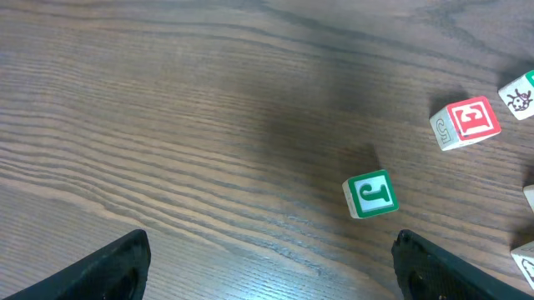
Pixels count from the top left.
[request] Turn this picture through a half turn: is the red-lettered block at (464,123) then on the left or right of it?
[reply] left
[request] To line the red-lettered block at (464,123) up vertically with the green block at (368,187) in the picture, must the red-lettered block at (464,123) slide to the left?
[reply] yes
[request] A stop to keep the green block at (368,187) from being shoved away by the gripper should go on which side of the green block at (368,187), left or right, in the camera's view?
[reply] right
